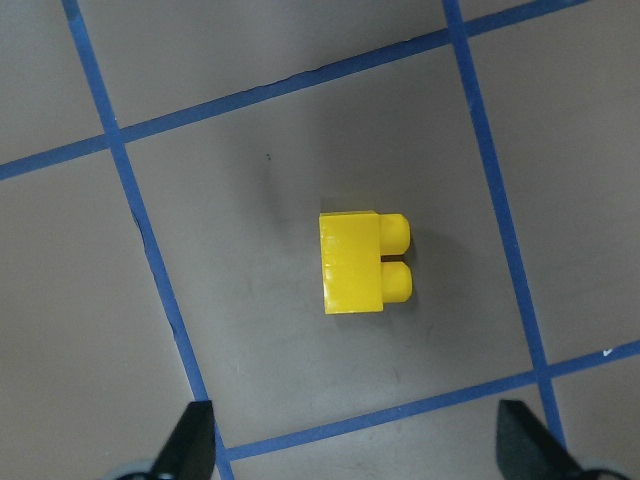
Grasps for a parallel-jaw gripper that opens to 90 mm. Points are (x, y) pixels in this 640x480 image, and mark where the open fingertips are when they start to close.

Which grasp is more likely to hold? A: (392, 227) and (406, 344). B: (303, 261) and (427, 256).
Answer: B

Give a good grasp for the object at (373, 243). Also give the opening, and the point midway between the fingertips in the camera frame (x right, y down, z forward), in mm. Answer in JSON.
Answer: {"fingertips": [[307, 259], [424, 255]], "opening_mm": 80, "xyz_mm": [29, 11, 315]}

